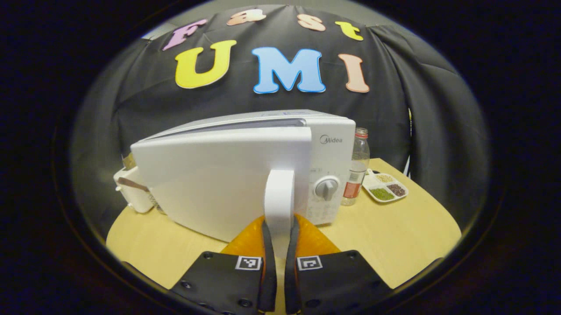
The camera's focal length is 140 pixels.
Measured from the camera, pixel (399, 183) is 37.6 centimeters away.
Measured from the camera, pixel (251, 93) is 59.8 centimeters away.
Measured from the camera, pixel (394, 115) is 69.0 centimeters away.
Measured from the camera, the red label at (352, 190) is 32.3 centimeters away.
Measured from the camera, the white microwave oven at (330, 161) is 19.9 centimeters away.
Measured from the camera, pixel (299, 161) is 11.2 centimeters away.
